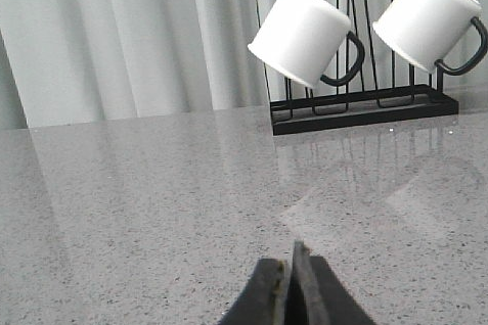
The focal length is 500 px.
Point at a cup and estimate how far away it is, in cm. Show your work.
Pixel: (300, 36)
Opposite edges: (290, 78), (334, 7)
Apparent span = sqrt((334 - 290)^2 + (78 - 7)^2) = 84 px
Actual span ≈ 8.6 cm
Distance from the camera = focal length * actual span / apparent span = 500 * 8.6 / 84 = 51.2 cm
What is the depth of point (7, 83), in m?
0.789
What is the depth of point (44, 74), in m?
0.775
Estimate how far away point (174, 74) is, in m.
0.779
